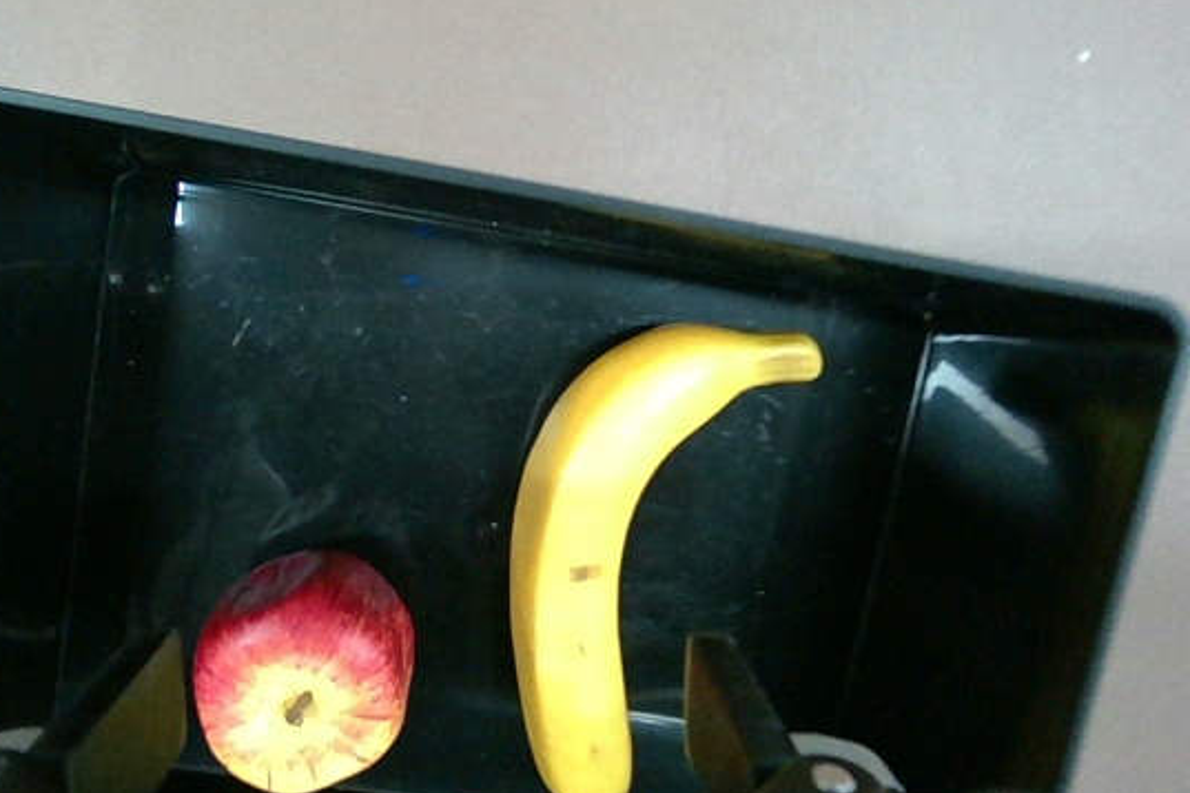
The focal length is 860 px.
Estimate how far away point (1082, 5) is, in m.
0.306
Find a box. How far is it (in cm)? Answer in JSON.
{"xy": [329, 348], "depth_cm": 30.7}
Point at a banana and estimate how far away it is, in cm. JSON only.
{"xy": [597, 557], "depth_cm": 28.0}
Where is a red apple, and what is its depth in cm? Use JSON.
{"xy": [306, 674], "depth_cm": 25.4}
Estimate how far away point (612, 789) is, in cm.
29.7
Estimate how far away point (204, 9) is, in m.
0.290
